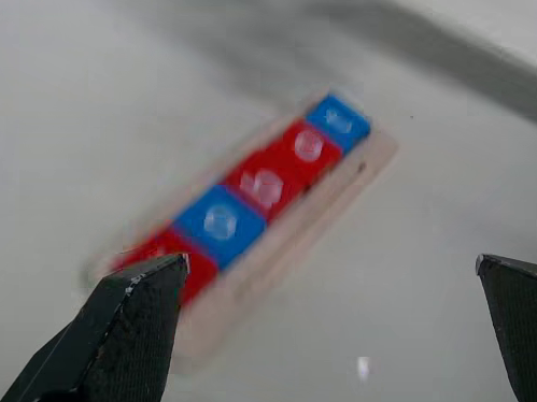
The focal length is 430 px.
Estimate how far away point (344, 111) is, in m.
0.246
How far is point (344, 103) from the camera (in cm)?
24.9
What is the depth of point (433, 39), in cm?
31.7
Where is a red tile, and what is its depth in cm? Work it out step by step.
Pixel: (263, 182)
Opposite edges: (243, 161), (287, 205)
Size in the image = √((287 - 243)² + (205 - 161)²) = 62 px
Physical size ≈ 3.1 cm
Depth = focal length × physical size / size in the image = 430 × 3.1 / 62 = 21.5 cm
